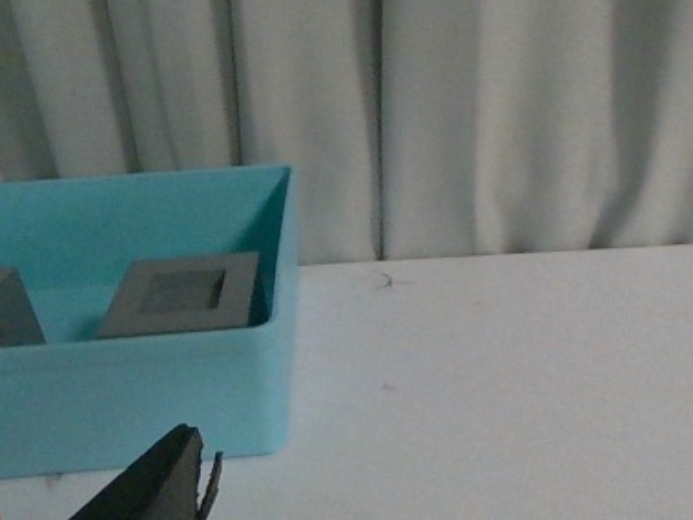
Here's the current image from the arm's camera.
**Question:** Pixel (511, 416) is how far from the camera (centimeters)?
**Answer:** 48.2 centimeters

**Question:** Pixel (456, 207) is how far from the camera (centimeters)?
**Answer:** 63.3 centimeters

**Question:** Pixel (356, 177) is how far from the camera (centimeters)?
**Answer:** 62.4 centimeters

